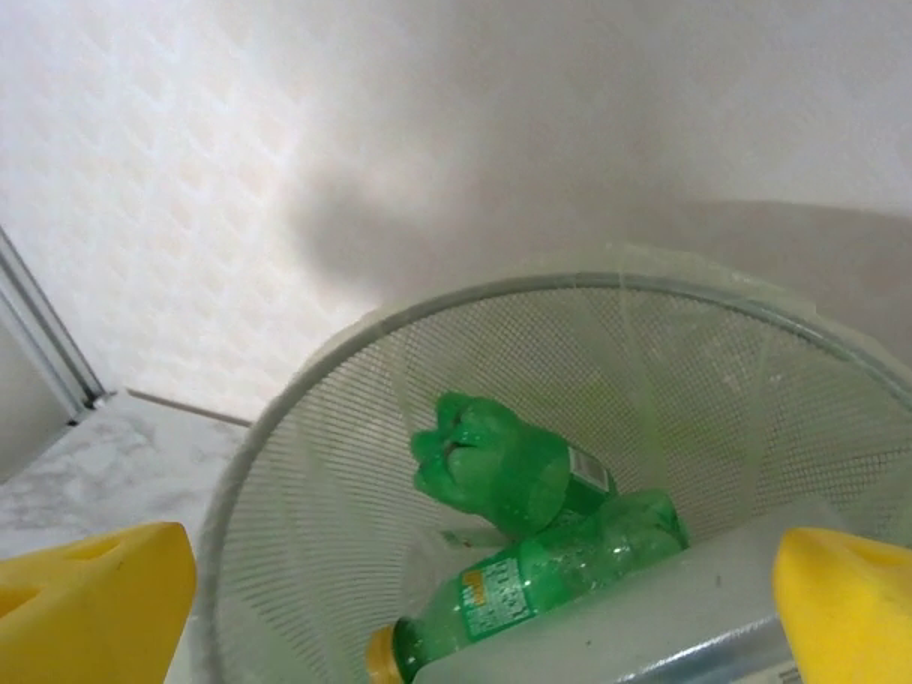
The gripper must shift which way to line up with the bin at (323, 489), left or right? Left.
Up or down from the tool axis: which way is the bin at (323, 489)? Down.
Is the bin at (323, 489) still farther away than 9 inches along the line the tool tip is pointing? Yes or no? No.
